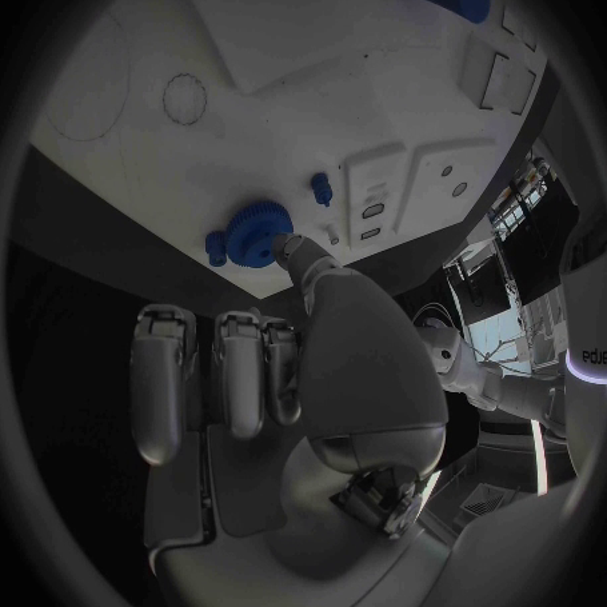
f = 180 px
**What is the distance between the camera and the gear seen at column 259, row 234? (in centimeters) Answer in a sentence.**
In camera coordinates, the gear seen at column 259, row 234 has a depth of 13.7 centimeters.

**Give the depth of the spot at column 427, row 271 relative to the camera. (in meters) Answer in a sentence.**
The spot at column 427, row 271 has a depth from the camera of 0.456 meters.

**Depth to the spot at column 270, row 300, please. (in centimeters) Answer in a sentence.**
The spot at column 270, row 300 sits 32.8 centimeters from the camera.

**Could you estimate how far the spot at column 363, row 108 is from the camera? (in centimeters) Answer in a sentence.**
The spot at column 363, row 108 has a depth from the camera of 8.2 centimeters.

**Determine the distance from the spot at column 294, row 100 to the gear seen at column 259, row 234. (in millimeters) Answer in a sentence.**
The spot at column 294, row 100 and the gear seen at column 259, row 234 are 83 millimeters apart.

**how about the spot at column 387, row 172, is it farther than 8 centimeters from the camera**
yes

